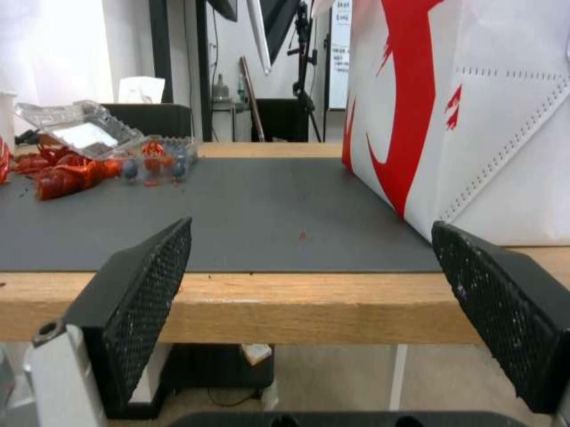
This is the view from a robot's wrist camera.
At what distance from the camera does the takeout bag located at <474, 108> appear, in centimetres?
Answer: 20.3 centimetres
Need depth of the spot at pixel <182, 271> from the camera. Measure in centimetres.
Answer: 11.3 centimetres
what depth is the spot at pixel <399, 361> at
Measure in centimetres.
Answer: 89.4 centimetres
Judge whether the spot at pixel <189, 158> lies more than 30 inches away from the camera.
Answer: No
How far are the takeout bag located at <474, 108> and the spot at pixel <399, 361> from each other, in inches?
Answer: 32.7 inches
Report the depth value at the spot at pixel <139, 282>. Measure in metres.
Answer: 0.083 metres
